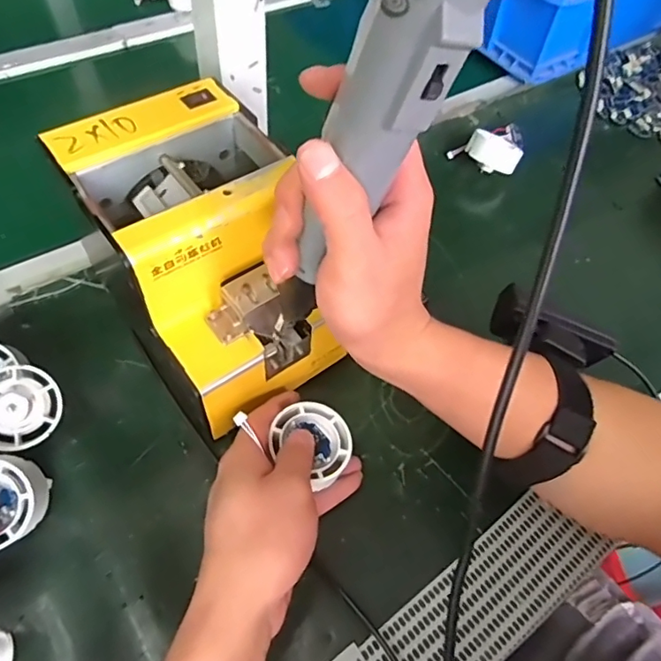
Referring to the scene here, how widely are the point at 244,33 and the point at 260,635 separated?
0.386 metres

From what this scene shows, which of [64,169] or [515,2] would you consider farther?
[515,2]

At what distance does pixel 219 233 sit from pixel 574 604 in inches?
18.31

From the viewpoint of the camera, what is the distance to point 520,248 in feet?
1.707

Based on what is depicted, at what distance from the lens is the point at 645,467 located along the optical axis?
291mm

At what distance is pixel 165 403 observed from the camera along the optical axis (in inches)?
15.15

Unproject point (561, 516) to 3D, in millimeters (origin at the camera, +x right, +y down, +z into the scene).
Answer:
(141, 114, 318)

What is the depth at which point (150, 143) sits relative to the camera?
33.2 cm

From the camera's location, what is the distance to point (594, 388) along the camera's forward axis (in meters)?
0.306

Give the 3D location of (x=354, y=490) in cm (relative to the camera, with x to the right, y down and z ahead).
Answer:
(1.6, 10.7, 34.7)

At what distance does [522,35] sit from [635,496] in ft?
1.834

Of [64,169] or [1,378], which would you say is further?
[1,378]

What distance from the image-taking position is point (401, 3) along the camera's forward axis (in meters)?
0.162

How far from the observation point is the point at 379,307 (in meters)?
0.237

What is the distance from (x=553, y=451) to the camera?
0.922ft

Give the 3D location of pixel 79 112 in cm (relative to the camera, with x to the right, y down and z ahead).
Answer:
(-48.0, -41.6, 99.3)

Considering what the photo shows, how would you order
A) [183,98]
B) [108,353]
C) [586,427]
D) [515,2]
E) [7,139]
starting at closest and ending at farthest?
[586,427]
[183,98]
[108,353]
[515,2]
[7,139]

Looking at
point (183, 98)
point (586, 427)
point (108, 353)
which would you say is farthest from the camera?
point (108, 353)

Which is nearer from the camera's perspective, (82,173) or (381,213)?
(381,213)

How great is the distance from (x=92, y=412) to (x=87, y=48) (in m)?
0.511

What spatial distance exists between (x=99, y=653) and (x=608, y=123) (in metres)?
0.712

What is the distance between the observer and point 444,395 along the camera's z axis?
0.286 meters

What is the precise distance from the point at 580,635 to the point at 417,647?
25.5 centimetres
